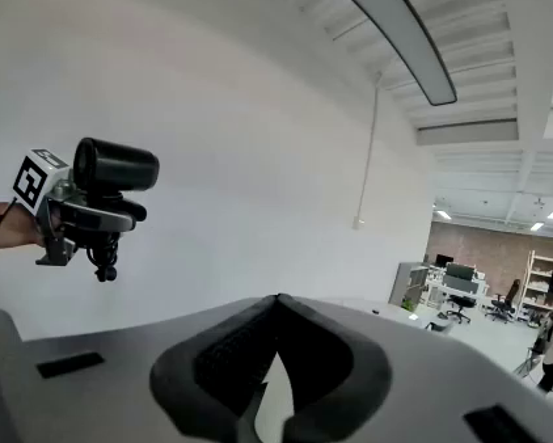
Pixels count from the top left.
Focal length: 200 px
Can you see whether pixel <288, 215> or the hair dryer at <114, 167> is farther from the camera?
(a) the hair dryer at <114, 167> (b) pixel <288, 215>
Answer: b
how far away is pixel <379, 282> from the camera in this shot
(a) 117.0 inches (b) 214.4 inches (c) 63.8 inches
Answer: c
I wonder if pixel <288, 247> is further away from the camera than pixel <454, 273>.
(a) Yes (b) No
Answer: b
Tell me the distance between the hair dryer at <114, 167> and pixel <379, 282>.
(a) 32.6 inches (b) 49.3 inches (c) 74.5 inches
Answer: c
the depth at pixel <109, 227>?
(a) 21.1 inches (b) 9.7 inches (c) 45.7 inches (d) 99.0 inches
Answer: b
